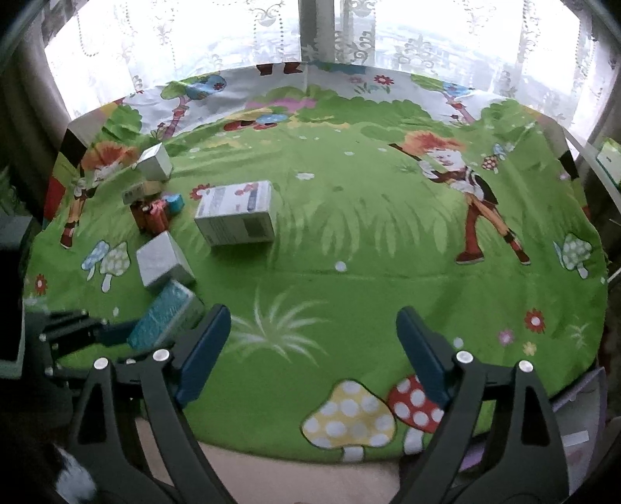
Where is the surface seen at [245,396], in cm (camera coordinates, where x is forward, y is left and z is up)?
(13.9, 4.9, -11.1)

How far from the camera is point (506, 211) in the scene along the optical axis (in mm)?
237

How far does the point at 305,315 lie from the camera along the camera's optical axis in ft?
0.578

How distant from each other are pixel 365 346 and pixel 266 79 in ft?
1.722

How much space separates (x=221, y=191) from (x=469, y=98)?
52.4cm

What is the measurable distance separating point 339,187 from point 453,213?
0.132 meters

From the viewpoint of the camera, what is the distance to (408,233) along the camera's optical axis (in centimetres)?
21.8

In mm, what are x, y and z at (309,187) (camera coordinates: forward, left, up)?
(259, 5, 60)

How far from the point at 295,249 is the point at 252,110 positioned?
1.099 ft

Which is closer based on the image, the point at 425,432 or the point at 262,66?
the point at 425,432

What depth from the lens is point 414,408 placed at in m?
0.129

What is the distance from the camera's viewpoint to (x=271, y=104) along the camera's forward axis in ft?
1.348

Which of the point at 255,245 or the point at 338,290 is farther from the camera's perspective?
the point at 255,245

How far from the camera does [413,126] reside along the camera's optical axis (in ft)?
1.164

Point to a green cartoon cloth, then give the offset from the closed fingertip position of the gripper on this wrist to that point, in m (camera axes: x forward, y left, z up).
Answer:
(349, 240), offset (0.086, -0.031, 0.037)

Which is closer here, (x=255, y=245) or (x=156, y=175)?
(x=255, y=245)

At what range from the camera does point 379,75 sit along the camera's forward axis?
420 mm

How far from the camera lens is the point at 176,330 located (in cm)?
14.9

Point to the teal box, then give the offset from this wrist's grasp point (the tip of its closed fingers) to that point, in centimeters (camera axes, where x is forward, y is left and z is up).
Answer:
(165, 318), offset (1.7, 11.2, -2.1)
